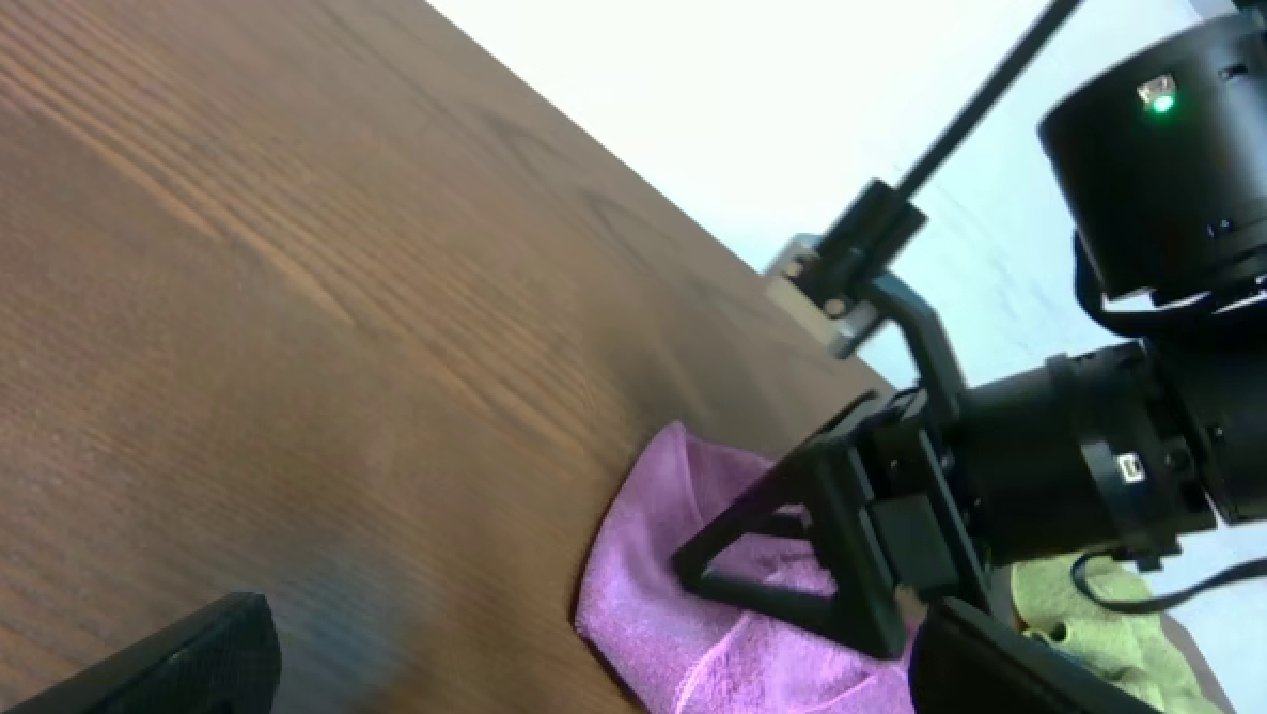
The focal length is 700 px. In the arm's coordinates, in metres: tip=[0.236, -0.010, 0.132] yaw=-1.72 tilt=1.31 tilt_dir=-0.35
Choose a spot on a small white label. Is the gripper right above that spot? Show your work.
Small white label: pixel (1131, 469)
Where the gripper would land: below the image
Offset right in the image ≈ 0.144 m
Offset up in the image ≈ 0.070 m
Image right, in the arm's axes = (cos(yaw), sin(yaw)) = (cos(-1.72), sin(-1.72)) = (-0.149, -0.989)
Image up, in the arm's axes = (-sin(yaw), cos(yaw)) = (0.989, -0.149)
Move = offset right * image right + offset up * image up = 0.144 * (-0.149, -0.989) + 0.070 * (0.989, -0.149) = (0.048, -0.153) m
Goal = tip + move = (0.236, -0.010) + (0.048, -0.153) = (0.284, -0.163) m
Distance to move = sqrt(0.048^2 + (-0.153)^2) = 0.160 m
Lined up (within 0.02 m)? 0.160 >= 0.02, so no
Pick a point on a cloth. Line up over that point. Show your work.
Cloth: pixel (723, 670)
Where the gripper would land: below the image
Offset right in the image ≈ 0.142 m
Offset up in the image ≈ 0.066 m
Image right, in the arm's axes = (cos(yaw), sin(yaw)) = (cos(-1.72), sin(-1.72)) = (-0.149, -0.989)
Image up, in the arm's axes = (-sin(yaw), cos(yaw)) = (0.989, -0.149)
Move = offset right * image right + offset up * image up = 0.142 * (-0.149, -0.989) + 0.066 * (0.989, -0.149) = (0.044, -0.150) m
Goal = tip + move = (0.236, -0.010) + (0.044, -0.150) = (0.280, -0.160) m
Distance to move = sqrt(0.044^2 + (-0.150)^2) = 0.156 m
Lined up before moving (within 0.02 m)? 0.156 >= 0.02, so no
